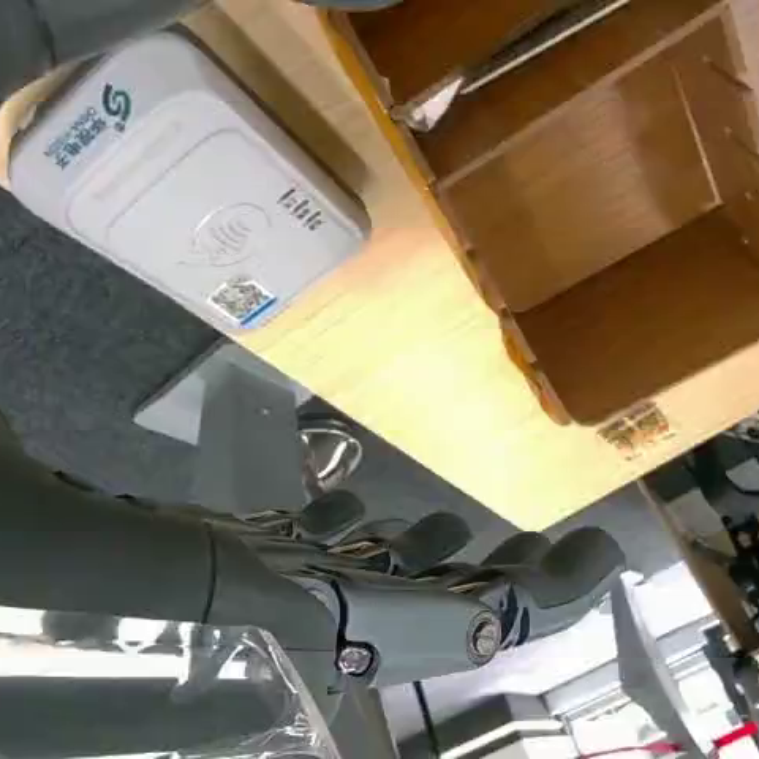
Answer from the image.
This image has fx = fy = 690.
The white card reader is approximately 8 cm in width.
The length of the white card reader is about 12 cm.
The distance between the camera and the white card reader comes out to 26 cm.
